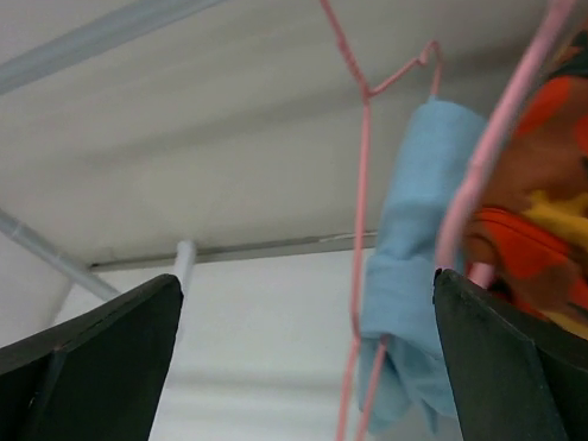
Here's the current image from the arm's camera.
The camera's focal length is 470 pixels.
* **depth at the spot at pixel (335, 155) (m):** 0.632
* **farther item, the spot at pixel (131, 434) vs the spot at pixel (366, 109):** spot at pixel (366, 109)
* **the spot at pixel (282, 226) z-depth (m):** 0.799
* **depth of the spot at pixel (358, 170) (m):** 0.647
